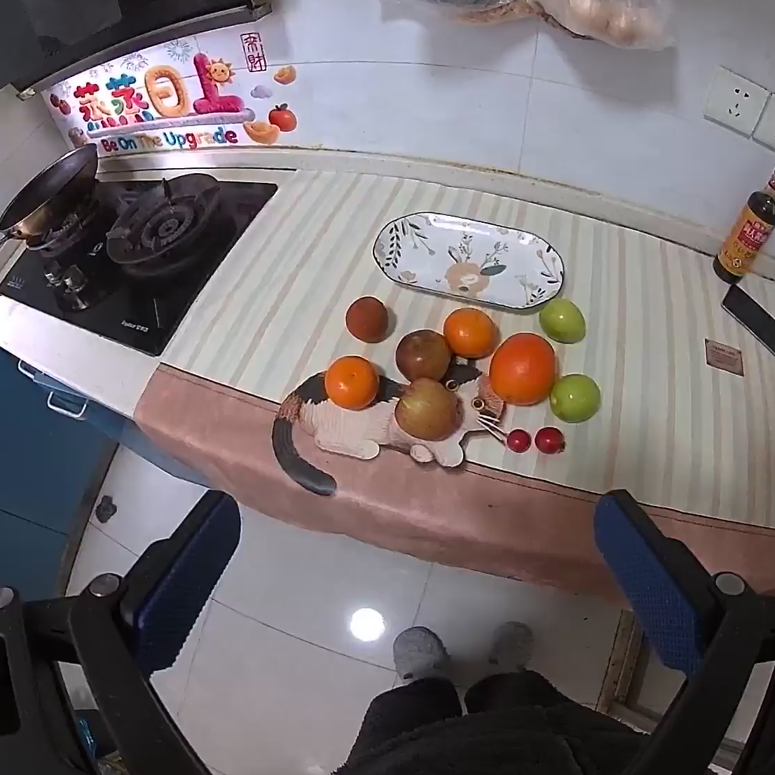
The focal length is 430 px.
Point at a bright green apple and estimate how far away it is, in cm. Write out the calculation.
Position in the image: (576, 396)
Endpoints: (575, 373), (575, 423)
Apparent size = 423 - 373 = 50 px
Actual size ~ 5.8 cm
Distance from the camera = focal length * actual size / apparent size = 430 * 5.8 / 50 = 49.9 cm
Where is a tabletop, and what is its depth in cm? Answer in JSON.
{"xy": [659, 325], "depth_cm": 57.2}
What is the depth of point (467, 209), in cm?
69.8
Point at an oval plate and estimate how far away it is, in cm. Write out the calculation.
Position in the image: (406, 258)
Endpoints: (375, 239), (564, 282)
Apparent size = sqrt((564 - 375)**2 + (282 - 239)**2) = 194 px
Actual size ~ 28.6 cm
Distance from the camera = focal length * actual size / apparent size = 430 * 28.6 / 194 = 63.4 cm
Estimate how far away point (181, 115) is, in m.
0.719
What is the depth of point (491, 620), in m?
1.039
